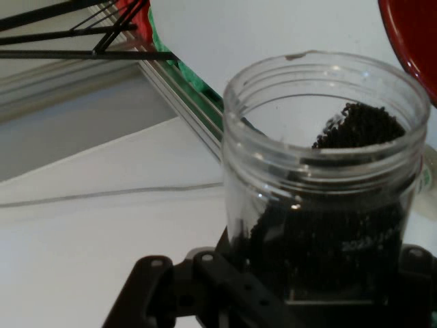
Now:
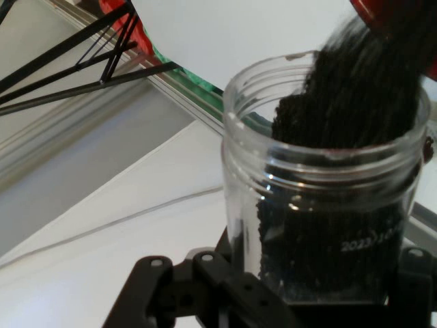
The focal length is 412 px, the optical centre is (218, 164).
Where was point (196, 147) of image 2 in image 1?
[172, 142]
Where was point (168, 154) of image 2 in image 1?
[143, 142]
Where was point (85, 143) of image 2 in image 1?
[59, 110]
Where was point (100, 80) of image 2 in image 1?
[92, 51]
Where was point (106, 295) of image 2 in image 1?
[43, 267]
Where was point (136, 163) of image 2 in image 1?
[108, 143]
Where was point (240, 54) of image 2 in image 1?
[242, 60]
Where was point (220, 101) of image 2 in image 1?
[207, 104]
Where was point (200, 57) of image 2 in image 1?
[201, 54]
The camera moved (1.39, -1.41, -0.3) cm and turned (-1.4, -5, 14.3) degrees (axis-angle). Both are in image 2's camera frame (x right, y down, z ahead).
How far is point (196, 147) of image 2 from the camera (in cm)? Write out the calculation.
In image 1: (172, 142)
Lens distortion: small
Corrected for the turn = (172, 142) rotated by (1.4, 5, -14.3) degrees = (203, 140)
Parallax in x = 203 − 196 = 7 px, too small to triangulate
Depth by eye ≈ 90.0 cm
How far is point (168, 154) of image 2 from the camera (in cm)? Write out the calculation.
In image 1: (143, 142)
Lens distortion: small
Corrected for the turn = (143, 142) rotated by (1.4, 5, -14.3) degrees = (175, 147)
Parallax in x = 175 − 168 = 7 px, too small to triangulate
Depth by eye ≈ 91.6 cm
